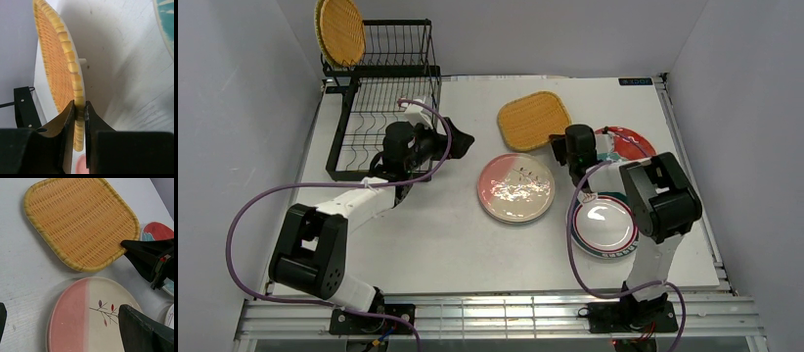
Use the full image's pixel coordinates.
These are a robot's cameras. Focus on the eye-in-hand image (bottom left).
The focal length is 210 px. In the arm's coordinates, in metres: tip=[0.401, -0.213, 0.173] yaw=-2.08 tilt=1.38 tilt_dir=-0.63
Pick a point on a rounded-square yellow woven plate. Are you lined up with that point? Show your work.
Rounded-square yellow woven plate: pixel (80, 217)
Going straight down, the gripper lands at: (2, 343)
Error right in the image: about 0.108 m
Error up in the image: about 0.250 m
Image right, in the arm's axes = (cos(yaw), sin(yaw)) = (cos(-2.08), sin(-2.08)) = (-0.487, -0.873)
Image up, in the arm's axes = (-sin(yaw), cos(yaw)) = (0.873, -0.487)
Move = error right * image right + error up * image up = 0.108 * (-0.487, -0.873) + 0.250 * (0.873, -0.487) = (0.166, -0.216) m
New position = tip + move = (0.401, -0.213) + (0.166, -0.216) = (0.567, -0.429) m
Length of the move = sqrt(0.166^2 + (-0.216)^2) = 0.272 m
Lined up (within 0.02 m)? 0.272 >= 0.02, so no
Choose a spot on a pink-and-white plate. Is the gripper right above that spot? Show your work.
Pink-and-white plate: pixel (96, 341)
Going straight down, the gripper lands at: (2, 343)
Error right in the image: about 0.139 m
Error up in the image: about 0.014 m
Image right, in the arm's axes = (cos(yaw), sin(yaw)) = (cos(-2.08), sin(-2.08)) = (-0.487, -0.873)
Image up, in the arm's axes = (-sin(yaw), cos(yaw)) = (0.873, -0.487)
Move = error right * image right + error up * image up = 0.139 * (-0.487, -0.873) + 0.014 * (0.873, -0.487) = (-0.055, -0.128) m
New position = tip + move = (0.401, -0.213) + (-0.055, -0.128) = (0.346, -0.341) m
Length of the move = sqrt((-0.055)^2 + (-0.128)^2) = 0.139 m
Lined up (within 0.02 m)? 0.139 >= 0.02, so no
